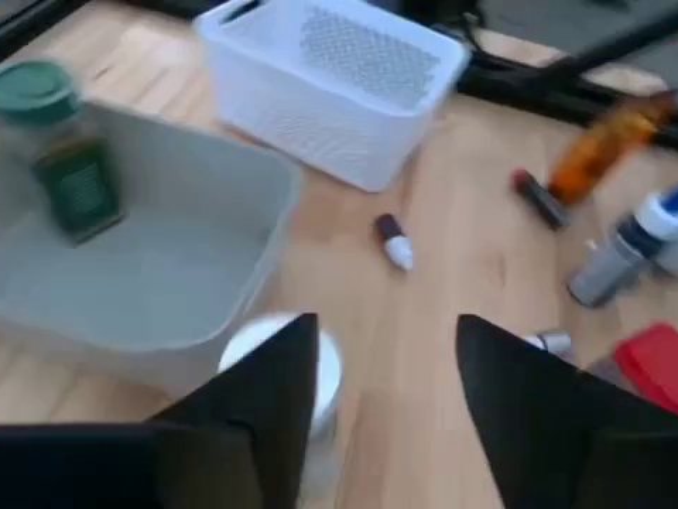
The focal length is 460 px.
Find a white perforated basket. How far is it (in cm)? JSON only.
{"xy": [339, 105], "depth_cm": 33.4}
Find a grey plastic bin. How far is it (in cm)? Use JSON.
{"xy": [133, 301], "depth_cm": 28.9}
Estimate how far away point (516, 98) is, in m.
0.510
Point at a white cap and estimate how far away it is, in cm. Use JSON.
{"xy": [663, 224], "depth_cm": 28.7}
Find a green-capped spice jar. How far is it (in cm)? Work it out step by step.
Pixel: (54, 139)
Edges: (10, 63), (101, 231)
Size in the image = √((101 - 10)² + (231 - 63)²) = 191 px
Actual size ≈ 11.0 cm
Distance = focal length · actual size / size in the image = 460 · 11.0 / 191 = 26.5 cm
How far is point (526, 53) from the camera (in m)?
0.606
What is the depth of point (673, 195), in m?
0.284
